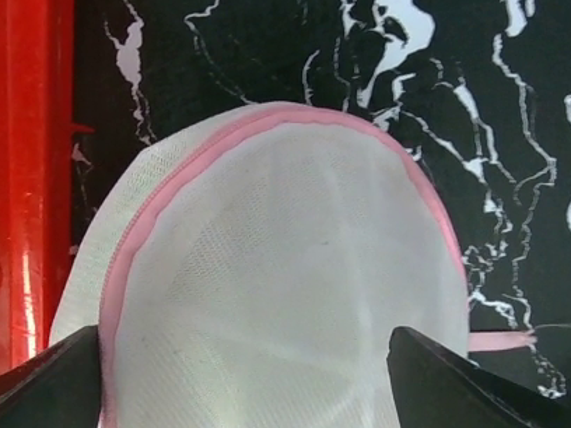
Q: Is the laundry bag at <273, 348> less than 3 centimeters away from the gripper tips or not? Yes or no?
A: yes
